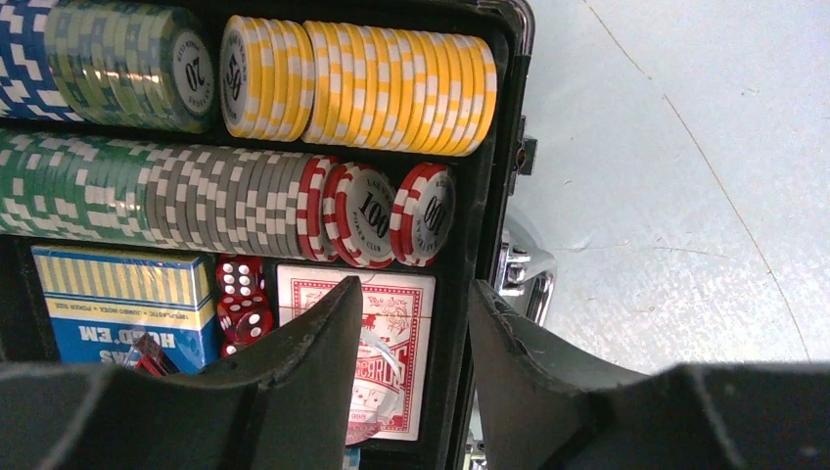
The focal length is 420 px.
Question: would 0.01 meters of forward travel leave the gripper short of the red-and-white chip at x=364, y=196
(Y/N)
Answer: Y

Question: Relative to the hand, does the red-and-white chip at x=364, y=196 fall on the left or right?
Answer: Measured against the claw, the red-and-white chip at x=364, y=196 lies left.

